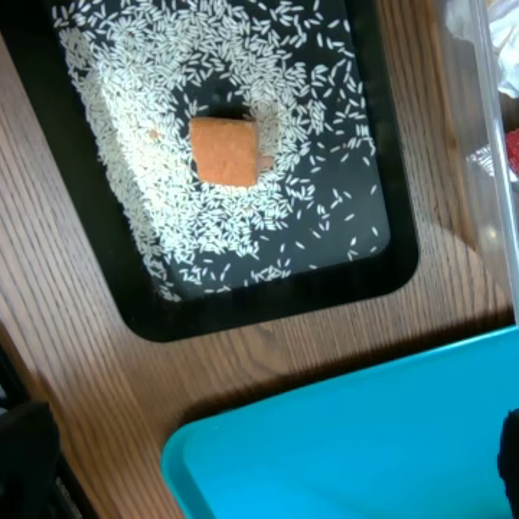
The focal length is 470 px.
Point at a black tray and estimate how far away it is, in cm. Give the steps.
Position in the image: (395, 274)
Endpoints: (61, 174), (394, 113)
Apparent size = sqrt((394 - 61)^2 + (174 - 113)^2) = 339 px
Physical size ≈ 19.5 cm
Depth = focal length * physical size / apparent size = 470 * 19.5 / 339 = 27.0 cm
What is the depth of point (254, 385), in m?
0.356
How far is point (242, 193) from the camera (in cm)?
29.9
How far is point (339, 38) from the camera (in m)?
0.265
